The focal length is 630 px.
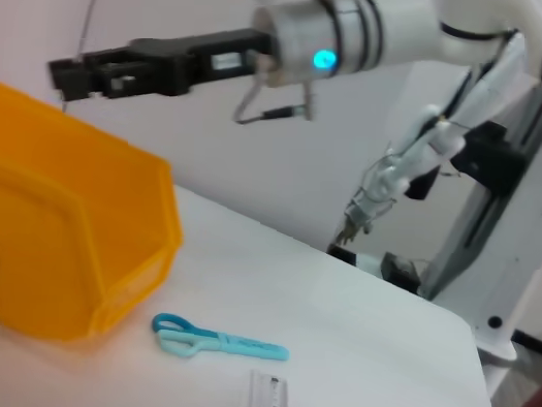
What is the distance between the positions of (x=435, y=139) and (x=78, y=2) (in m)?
1.37

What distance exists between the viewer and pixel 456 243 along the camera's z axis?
2.17 meters

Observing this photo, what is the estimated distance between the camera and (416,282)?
2.20 m

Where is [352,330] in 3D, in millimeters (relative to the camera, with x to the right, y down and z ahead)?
(83, 129, 642)

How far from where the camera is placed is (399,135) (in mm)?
2491

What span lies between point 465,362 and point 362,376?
0.566 feet

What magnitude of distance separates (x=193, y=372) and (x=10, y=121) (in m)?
0.25

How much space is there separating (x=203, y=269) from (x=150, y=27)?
0.34 metres

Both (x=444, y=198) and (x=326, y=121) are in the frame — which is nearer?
(x=326, y=121)

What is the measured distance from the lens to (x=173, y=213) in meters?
0.52

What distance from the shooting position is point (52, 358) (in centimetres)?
42.1

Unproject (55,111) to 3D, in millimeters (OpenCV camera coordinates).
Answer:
(-175, -75, 512)

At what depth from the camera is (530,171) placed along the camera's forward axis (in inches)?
76.51

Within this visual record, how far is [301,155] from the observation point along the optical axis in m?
0.81

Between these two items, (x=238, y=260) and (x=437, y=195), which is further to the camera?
(x=437, y=195)

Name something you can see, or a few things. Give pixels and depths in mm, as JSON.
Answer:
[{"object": "scissors", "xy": [213, 337], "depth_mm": 512}, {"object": "yellow can", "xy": [53, 241], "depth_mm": 392}]

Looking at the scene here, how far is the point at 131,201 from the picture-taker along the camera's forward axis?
20.26 inches

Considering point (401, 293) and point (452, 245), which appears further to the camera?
point (452, 245)
